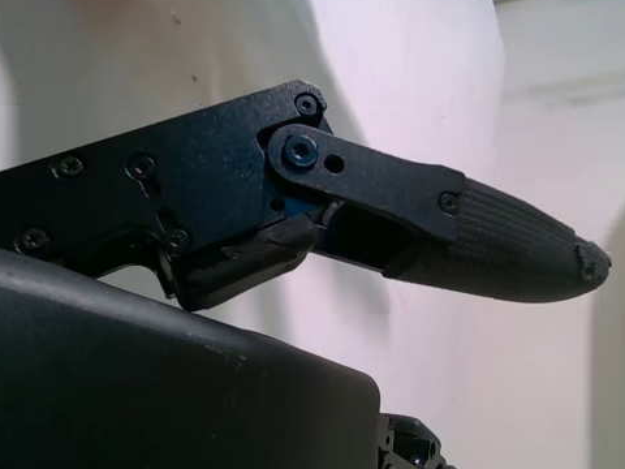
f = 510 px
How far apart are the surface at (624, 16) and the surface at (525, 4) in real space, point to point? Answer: About 282 mm.
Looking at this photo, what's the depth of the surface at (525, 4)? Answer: About 1373 mm.
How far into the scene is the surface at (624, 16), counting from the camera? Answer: About 1163 mm.
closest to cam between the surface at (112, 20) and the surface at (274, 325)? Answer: The surface at (112, 20).
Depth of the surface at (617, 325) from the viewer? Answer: About 755 mm.
